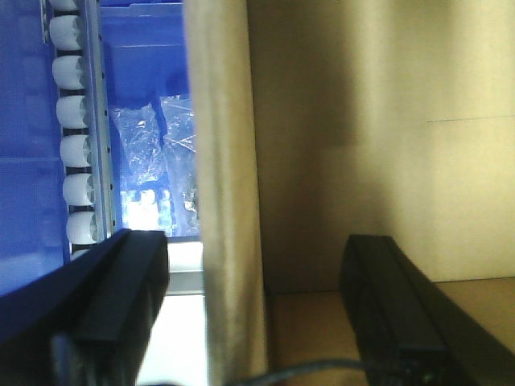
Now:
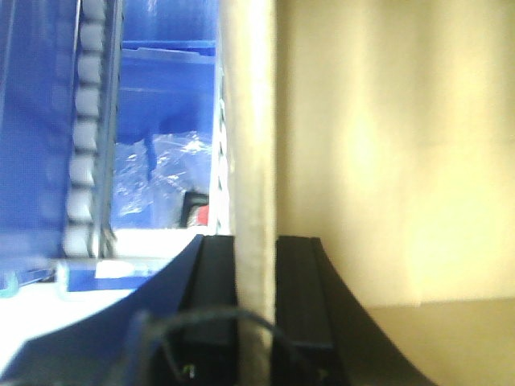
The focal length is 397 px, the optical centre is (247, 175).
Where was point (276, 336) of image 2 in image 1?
on the gripper
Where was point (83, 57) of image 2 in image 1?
[58, 66]
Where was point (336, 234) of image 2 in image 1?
hidden
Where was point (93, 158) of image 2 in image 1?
[89, 183]
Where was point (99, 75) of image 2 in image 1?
[80, 85]
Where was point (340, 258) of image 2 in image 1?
hidden
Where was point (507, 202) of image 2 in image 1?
out of view
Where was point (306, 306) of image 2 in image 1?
on the gripper
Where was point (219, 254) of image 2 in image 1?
on the gripper
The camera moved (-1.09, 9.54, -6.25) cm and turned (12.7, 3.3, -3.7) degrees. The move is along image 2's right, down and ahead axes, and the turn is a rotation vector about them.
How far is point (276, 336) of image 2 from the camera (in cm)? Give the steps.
Same point in image 1: it moves with the camera, so can't triangulate
Depth by eye ≈ 7.8 cm
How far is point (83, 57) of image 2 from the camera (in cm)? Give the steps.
Same point in image 1: (58, 66)
Lens distortion: small
With the camera's turn undone = (58, 66) rotated by (-12.7, -3.3, 3.7) degrees = (42, 142)
Shift in y = 142 - 57 = 85 px
Pixels from centre = 142 - 175 = -33 px
Depth = (focal length · move down - pixels from centre · move ahead) / shift = (397 · 9.54 - (-33) · (-6.25)) / 85 = (3787.38 - 206.25) / 85 = 3581.13 / 85 = 42.1 cm
